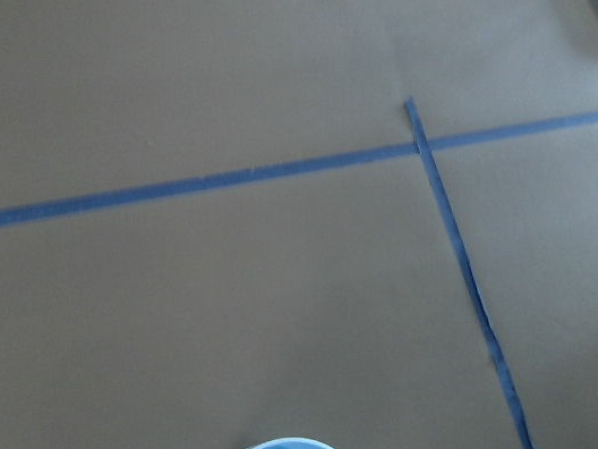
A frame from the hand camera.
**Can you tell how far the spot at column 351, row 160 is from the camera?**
Depth: 0.376 metres.

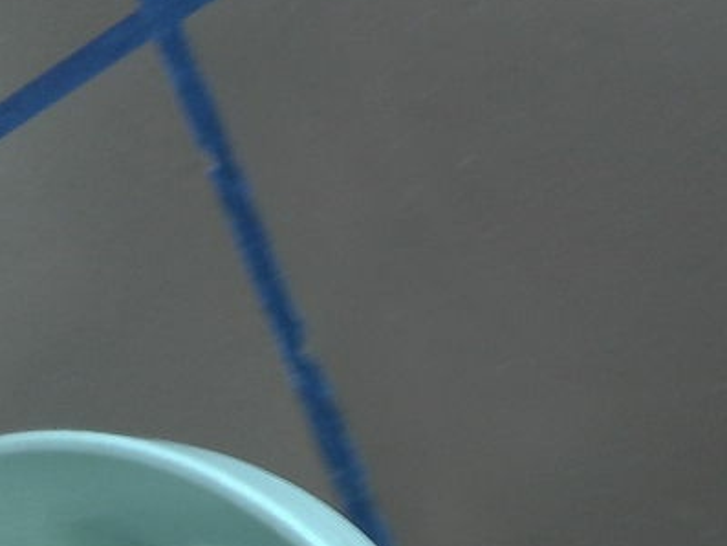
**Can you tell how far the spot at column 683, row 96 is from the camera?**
Depth: 0.191 metres.

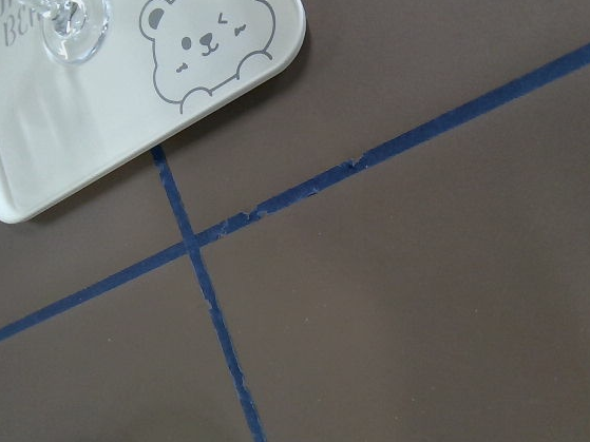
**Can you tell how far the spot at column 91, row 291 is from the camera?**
Depth: 0.389 metres.

